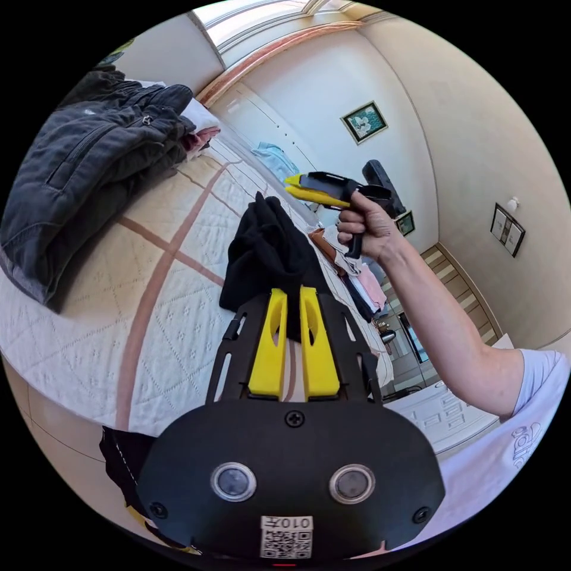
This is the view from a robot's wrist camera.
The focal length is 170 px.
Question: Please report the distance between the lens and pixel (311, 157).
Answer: 1.67 m or so.

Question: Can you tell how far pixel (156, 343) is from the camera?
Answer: Depth: 0.10 m.

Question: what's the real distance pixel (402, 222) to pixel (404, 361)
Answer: About 2.76 m.

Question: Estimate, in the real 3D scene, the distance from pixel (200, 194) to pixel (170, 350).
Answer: Just about 0.25 m.

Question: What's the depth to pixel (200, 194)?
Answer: The depth is 0.23 m.

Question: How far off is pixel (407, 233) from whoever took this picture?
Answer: About 2.75 m from the camera.

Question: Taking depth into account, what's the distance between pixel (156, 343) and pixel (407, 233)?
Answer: Looks like 3.88 m.

